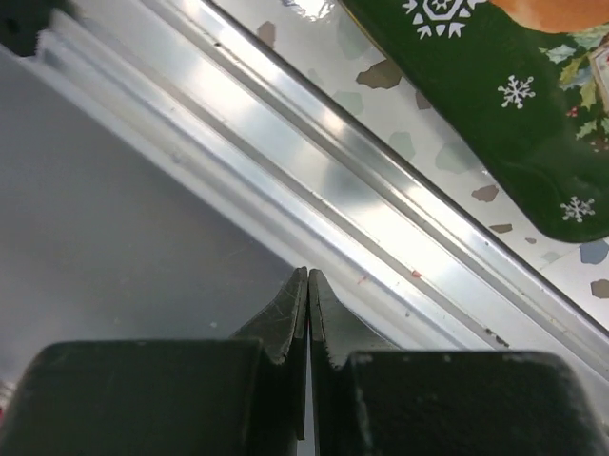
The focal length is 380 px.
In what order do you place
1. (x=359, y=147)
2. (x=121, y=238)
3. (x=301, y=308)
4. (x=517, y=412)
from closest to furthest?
1. (x=517, y=412)
2. (x=301, y=308)
3. (x=359, y=147)
4. (x=121, y=238)

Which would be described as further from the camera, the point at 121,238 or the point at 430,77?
the point at 121,238

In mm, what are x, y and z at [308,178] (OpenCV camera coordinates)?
(-2, -28, 191)

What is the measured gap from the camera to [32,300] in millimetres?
327

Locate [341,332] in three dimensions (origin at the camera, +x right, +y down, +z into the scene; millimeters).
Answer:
(7, 22, 85)

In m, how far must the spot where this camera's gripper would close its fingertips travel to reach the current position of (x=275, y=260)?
0.08

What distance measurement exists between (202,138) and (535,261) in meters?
0.18

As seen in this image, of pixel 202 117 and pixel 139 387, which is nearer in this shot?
pixel 139 387

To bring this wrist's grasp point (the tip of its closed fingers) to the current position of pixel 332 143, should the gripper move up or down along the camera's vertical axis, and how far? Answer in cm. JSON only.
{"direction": "up", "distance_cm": 6.1}

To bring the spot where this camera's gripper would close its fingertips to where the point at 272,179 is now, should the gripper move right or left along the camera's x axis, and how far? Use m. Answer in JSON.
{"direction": "left", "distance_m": 0.019}

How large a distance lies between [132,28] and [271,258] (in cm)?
13.7

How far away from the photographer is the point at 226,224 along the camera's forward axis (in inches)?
8.67

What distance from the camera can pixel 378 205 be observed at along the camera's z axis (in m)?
0.19

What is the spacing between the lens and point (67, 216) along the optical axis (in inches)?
10.01

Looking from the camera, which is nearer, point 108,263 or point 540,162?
point 540,162

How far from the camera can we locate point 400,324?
22.6 cm

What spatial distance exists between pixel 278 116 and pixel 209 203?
2.70 inches

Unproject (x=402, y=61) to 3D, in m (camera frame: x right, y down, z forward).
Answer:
(0.026, -0.049, 0.106)

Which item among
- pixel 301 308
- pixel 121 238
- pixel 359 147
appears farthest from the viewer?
pixel 121 238

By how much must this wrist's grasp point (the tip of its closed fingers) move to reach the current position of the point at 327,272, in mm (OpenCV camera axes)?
(11, 4, 70)

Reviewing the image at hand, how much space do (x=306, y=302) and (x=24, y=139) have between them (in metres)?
0.23

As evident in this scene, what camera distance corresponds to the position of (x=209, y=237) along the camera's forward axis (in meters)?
0.23

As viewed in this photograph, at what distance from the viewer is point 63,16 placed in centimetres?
18.0

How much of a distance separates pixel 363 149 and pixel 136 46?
0.12 m

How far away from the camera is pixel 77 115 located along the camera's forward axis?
0.680 ft

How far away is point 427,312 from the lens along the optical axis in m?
0.22

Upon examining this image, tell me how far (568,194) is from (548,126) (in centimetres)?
2.3
